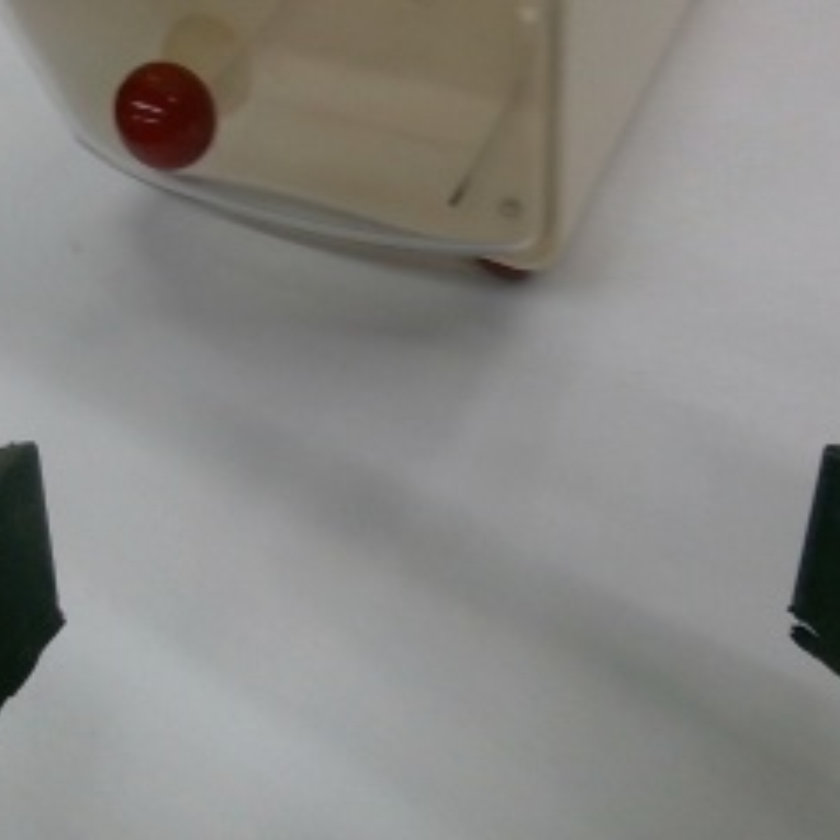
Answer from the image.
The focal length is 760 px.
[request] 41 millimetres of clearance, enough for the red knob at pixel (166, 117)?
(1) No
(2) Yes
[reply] 2
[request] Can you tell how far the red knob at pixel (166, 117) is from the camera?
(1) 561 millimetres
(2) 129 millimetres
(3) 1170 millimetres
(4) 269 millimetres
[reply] 2
